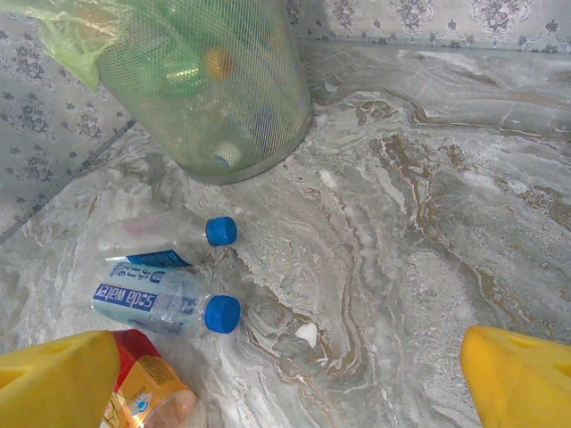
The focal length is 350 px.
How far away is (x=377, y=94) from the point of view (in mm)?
465

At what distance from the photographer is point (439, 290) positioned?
0.29m

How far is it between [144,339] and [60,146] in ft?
1.55

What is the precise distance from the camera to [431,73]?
1.490 ft

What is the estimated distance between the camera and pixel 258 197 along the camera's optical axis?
42.5cm

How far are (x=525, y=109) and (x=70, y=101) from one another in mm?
683

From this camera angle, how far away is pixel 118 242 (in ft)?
1.24

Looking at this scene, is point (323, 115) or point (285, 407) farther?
point (323, 115)

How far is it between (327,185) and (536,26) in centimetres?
32.2

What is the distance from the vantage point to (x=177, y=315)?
307mm

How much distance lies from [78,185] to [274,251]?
41.4cm

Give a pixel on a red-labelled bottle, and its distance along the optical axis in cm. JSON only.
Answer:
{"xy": [147, 392], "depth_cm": 26.1}

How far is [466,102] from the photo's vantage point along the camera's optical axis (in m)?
0.40

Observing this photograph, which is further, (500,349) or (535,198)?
(535,198)

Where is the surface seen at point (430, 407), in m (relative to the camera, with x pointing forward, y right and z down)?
(0.242, 0.101, 0.136)

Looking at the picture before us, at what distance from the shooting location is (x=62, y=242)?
506 millimetres

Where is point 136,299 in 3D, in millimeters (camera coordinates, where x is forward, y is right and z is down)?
(316, -137, 77)

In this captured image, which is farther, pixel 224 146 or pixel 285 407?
pixel 224 146
